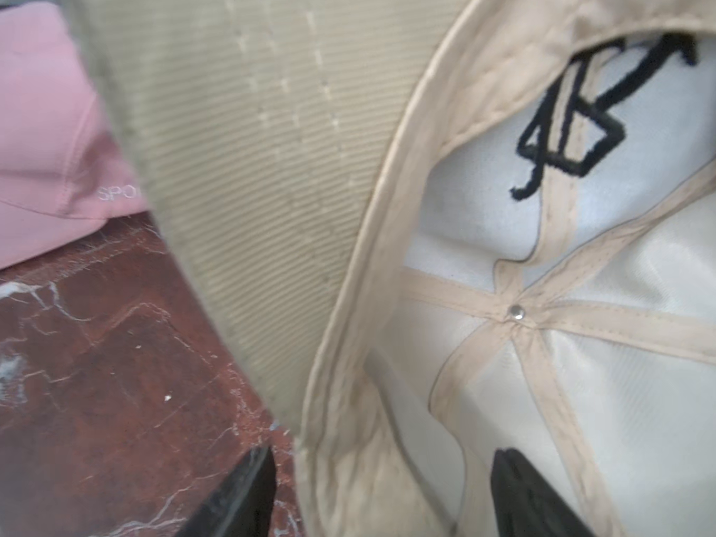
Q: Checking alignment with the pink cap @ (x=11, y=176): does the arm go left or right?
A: Left.
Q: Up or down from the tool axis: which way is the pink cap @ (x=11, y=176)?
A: Up.
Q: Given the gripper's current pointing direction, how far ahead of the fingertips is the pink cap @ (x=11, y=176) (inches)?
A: Approx. 7.4in.
